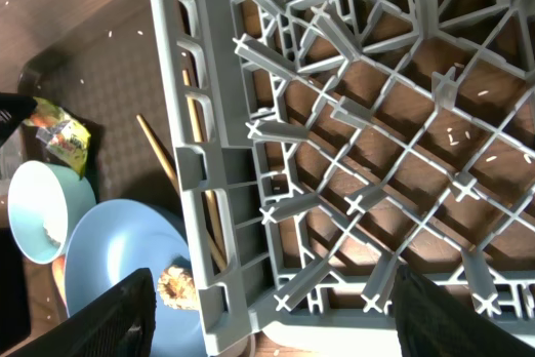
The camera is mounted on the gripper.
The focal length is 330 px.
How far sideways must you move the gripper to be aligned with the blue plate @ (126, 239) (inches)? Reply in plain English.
Taken left-right from the claw, the blue plate @ (126, 239) is located 6.6 in left.
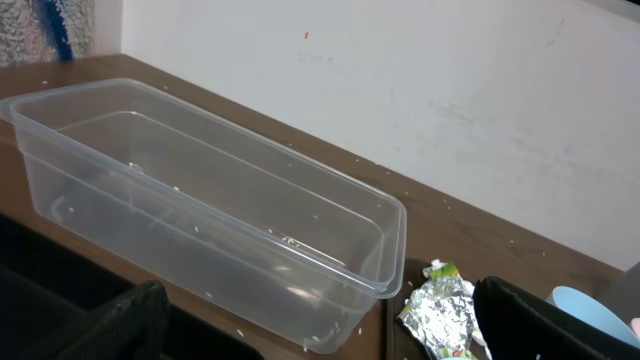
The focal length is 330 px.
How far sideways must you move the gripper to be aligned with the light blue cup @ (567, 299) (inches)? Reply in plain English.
Taken left-right from the claw, the light blue cup @ (567, 299) is located 9.2 in right.
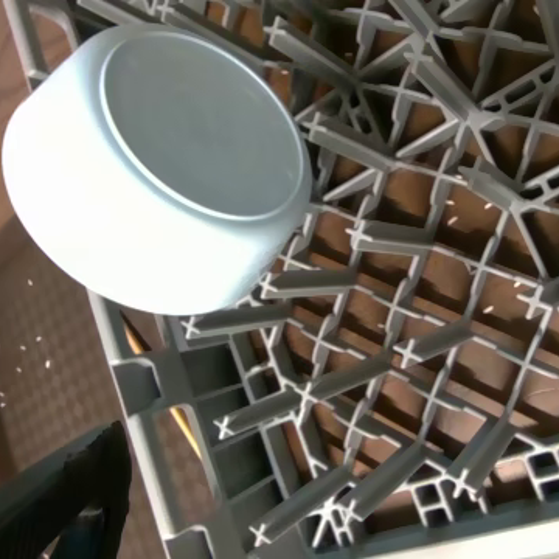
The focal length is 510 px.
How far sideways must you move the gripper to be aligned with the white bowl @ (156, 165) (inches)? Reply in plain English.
Taken left-right from the claw, the white bowl @ (156, 165) is located 2.6 in left.
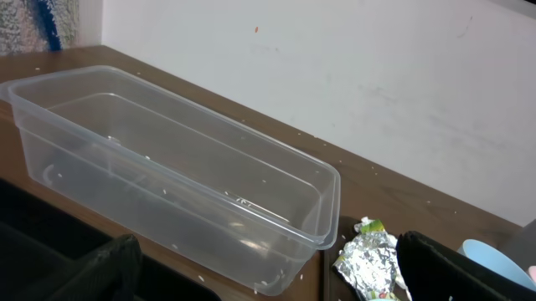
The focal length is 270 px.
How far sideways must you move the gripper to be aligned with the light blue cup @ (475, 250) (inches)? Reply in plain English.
Taken left-right from the claw, the light blue cup @ (475, 250) is located 9.2 in right.
